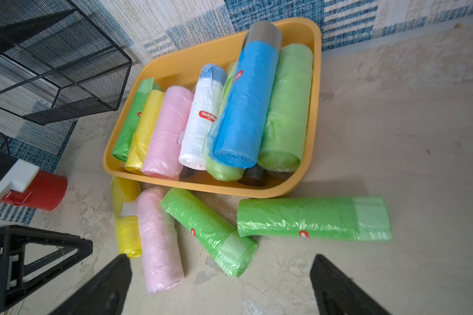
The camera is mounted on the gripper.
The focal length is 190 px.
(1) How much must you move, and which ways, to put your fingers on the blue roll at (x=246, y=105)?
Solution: right by 2.4 centimetres / up by 5.4 centimetres / forward by 12.4 centimetres
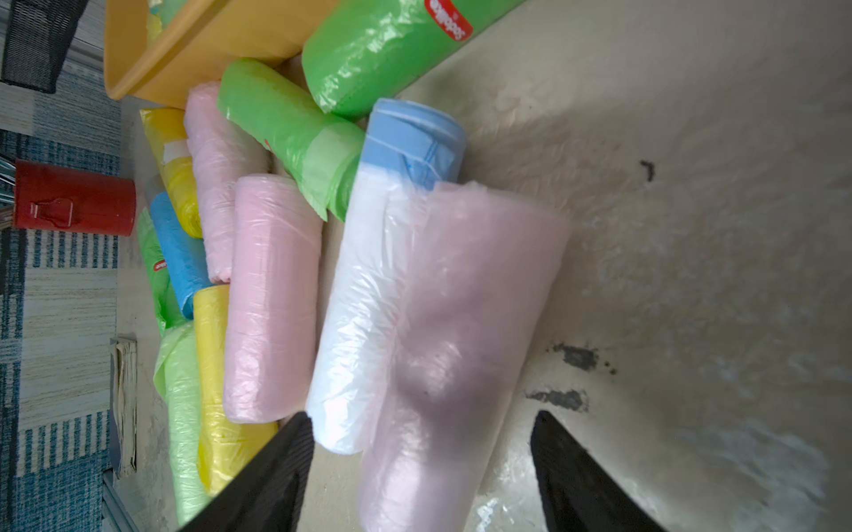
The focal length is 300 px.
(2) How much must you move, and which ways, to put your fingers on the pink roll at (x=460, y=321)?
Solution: right by 1.2 centimetres / up by 2.9 centimetres / forward by 1.6 centimetres
